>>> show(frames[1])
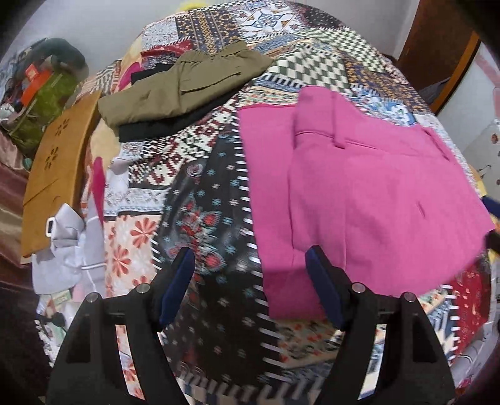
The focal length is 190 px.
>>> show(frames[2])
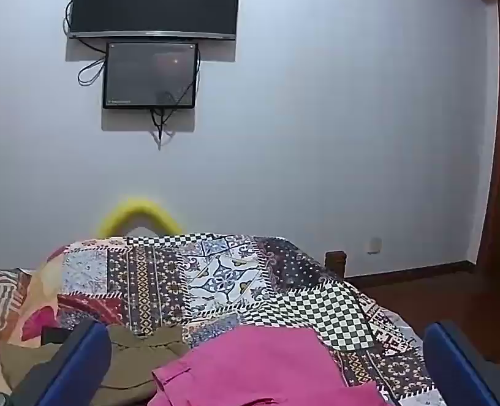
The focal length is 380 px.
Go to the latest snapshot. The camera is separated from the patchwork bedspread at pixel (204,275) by 927 millimetres.
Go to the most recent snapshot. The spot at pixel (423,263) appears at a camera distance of 2242 millimetres.
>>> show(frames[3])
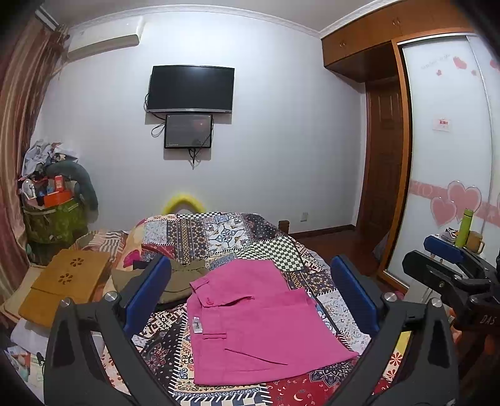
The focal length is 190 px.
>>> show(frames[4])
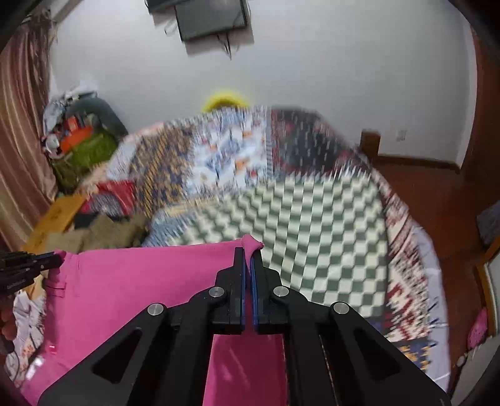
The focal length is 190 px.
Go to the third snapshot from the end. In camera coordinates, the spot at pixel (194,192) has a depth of 1722 millimetres.
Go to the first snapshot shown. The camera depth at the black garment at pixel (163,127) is 296 millimetres.
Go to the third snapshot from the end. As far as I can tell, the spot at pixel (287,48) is 1675 millimetres from the camera.
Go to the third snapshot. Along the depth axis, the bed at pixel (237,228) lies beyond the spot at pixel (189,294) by 412 millimetres.
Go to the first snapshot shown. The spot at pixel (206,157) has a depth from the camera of 226 millimetres.
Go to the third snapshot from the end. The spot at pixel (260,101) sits 1706 millimetres from the camera.
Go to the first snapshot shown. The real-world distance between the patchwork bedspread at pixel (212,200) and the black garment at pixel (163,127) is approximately 218 millimetres.
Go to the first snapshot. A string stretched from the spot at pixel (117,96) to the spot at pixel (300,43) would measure 379 millimetres.
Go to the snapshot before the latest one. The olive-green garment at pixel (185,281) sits 564 millimetres from the camera.
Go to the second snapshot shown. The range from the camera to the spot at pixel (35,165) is 1488 millimetres.
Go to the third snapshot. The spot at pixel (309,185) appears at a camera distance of 2035 millimetres.
